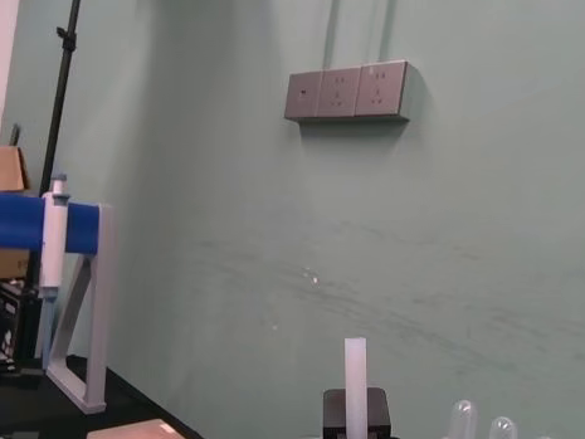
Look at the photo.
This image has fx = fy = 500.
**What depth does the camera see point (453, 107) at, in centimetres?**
About 74 cm.

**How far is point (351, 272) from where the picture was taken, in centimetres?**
Estimated at 85 cm.

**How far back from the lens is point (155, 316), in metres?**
The depth is 1.29 m.

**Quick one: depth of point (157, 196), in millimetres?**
1340 mm or so.

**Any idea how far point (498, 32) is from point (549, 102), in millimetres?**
Estimated: 138 mm.

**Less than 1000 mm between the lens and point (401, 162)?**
Yes.

